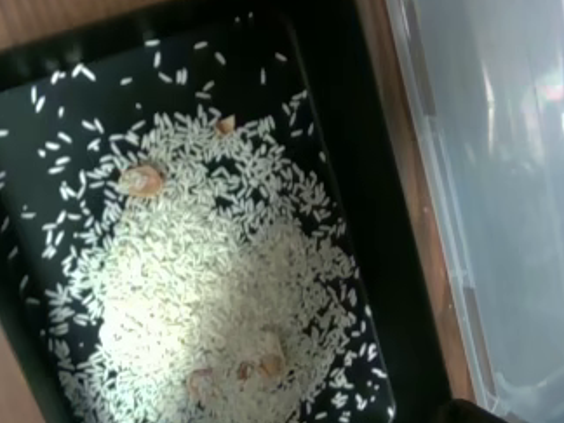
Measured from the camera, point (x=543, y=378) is 39.5 centimeters away.
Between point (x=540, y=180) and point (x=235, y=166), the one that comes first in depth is point (x=235, y=166).
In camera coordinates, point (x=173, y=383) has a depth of 27.5 centimeters.
